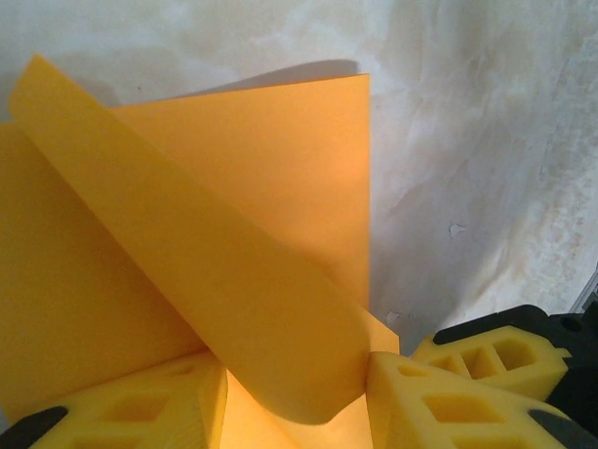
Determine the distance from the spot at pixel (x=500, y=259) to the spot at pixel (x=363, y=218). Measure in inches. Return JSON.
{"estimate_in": 5.8}

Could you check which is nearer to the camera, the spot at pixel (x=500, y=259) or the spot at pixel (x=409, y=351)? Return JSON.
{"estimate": "spot at pixel (x=409, y=351)"}

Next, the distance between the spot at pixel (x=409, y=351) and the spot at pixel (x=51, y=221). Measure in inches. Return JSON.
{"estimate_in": 5.9}

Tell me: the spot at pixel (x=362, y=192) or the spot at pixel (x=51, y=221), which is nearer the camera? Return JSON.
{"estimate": "spot at pixel (x=51, y=221)"}

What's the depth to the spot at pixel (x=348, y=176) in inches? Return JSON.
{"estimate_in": 4.3}

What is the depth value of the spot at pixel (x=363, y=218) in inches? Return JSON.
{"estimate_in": 4.7}

